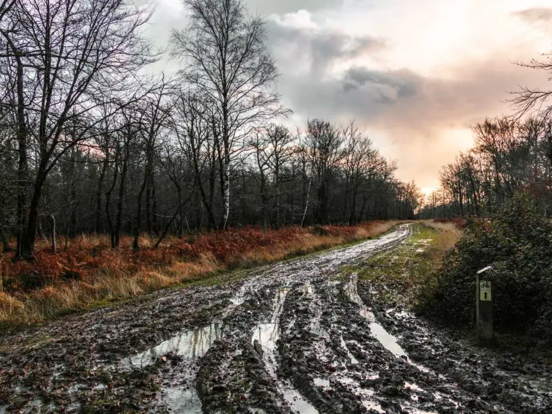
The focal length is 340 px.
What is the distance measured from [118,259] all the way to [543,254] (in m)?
11.1

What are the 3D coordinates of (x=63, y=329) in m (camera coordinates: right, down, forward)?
(-3.63, 2.09, 5.76)

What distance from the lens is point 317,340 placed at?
498 cm

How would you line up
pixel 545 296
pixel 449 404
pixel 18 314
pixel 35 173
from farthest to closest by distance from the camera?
pixel 35 173, pixel 18 314, pixel 545 296, pixel 449 404

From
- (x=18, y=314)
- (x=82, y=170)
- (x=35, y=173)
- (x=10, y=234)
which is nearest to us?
(x=18, y=314)

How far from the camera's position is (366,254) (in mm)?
15714

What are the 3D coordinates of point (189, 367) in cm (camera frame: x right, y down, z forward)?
(-105, 196, 412)

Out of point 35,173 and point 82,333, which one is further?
point 35,173

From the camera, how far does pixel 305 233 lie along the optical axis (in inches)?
897

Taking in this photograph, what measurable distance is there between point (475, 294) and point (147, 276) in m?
8.05

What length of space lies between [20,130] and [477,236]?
10.4 meters

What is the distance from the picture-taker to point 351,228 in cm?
3070

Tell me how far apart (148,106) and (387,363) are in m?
8.33

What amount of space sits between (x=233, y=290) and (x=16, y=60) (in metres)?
7.22

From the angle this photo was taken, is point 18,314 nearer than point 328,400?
No

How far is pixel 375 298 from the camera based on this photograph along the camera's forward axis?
24.5ft

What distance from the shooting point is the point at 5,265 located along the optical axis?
8.90m

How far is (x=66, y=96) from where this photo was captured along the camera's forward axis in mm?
10235

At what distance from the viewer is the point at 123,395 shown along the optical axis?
3425mm

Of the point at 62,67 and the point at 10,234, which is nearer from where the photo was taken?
the point at 62,67

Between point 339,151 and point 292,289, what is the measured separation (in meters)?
34.5

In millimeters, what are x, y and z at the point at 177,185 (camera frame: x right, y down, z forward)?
(-5888, -1299, 20157)

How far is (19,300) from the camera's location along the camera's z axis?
23.5 ft
